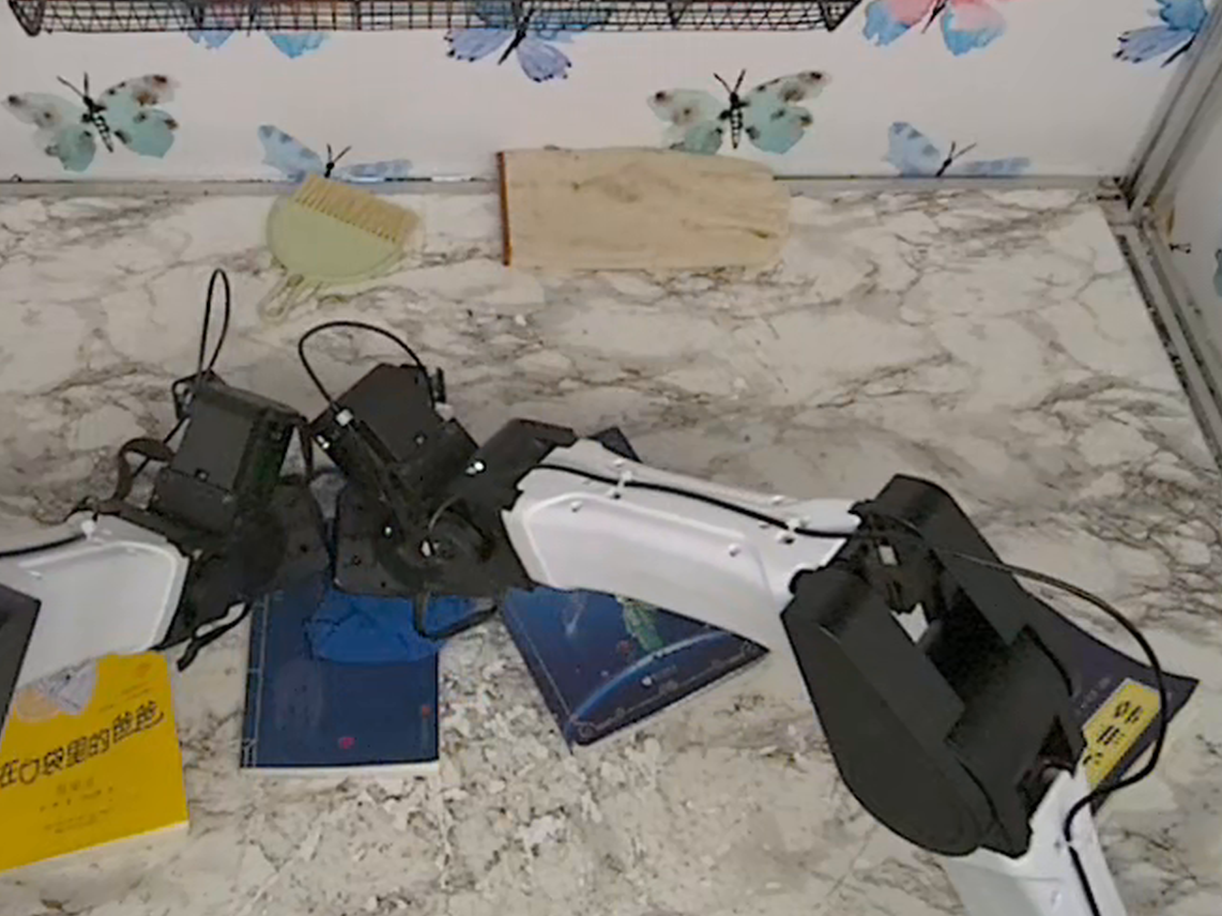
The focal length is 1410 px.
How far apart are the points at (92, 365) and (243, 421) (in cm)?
36.8
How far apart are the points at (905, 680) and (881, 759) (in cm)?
3.7
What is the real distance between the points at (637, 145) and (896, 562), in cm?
69.3
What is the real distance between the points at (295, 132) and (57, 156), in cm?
21.4
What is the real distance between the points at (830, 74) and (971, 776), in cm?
76.8
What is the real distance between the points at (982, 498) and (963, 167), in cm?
36.1
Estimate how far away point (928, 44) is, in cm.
116.2
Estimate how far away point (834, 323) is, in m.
1.14
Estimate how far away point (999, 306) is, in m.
1.15
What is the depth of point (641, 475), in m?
0.67
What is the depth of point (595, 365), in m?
1.12
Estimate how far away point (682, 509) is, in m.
0.64
